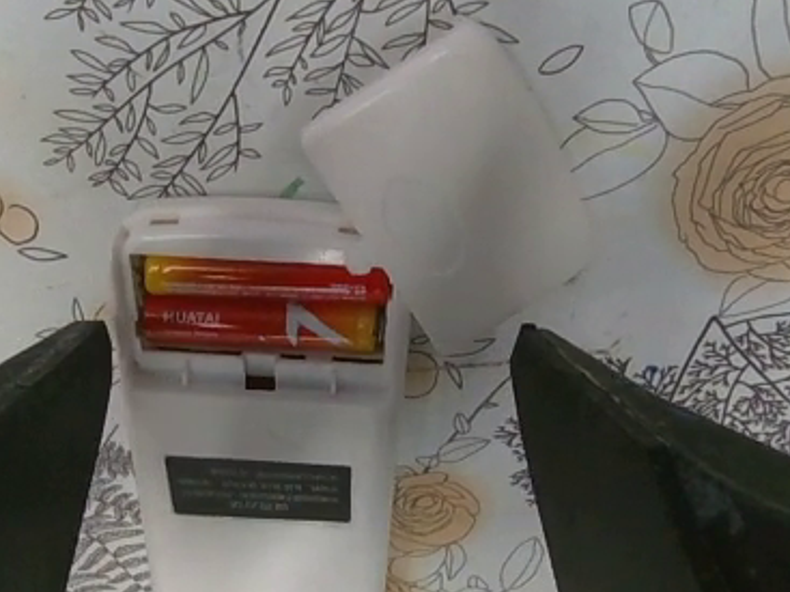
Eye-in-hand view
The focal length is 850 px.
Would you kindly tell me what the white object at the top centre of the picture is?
A loose battery compartment cover
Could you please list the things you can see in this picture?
There is a white handheld device with two batteries in it, a loose white cover, a patterned surface, and two dark gripper fingers.
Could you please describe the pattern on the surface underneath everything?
It has dark line drawings of leaves and branches, with orange-tan roses, on a pale background.
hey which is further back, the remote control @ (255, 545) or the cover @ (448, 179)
The remote control
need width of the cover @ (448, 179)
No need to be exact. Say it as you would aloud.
Four centimetres
